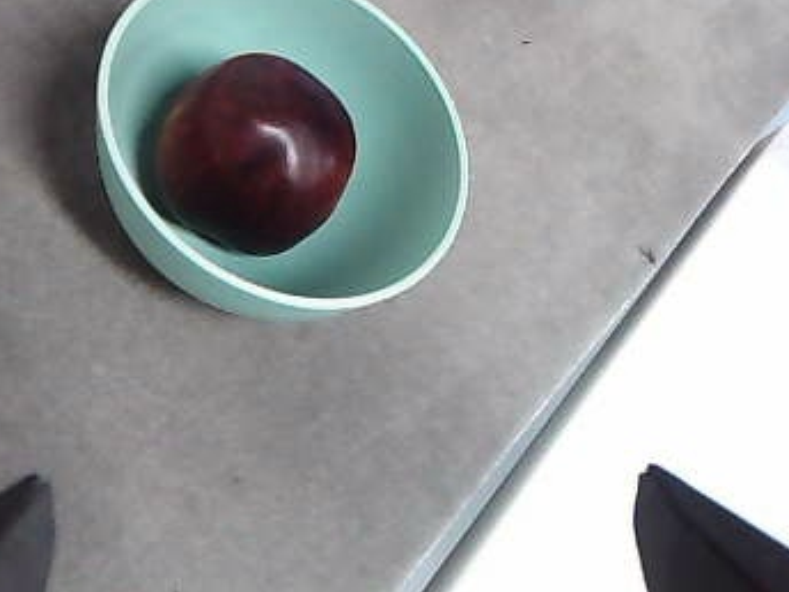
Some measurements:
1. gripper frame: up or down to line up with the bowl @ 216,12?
Up.
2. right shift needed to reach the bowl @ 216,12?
No.
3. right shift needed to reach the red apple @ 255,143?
No.
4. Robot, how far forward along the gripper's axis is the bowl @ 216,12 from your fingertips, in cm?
25.1 centimetres.
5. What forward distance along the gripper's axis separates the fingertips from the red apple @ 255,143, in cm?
19.3 centimetres.
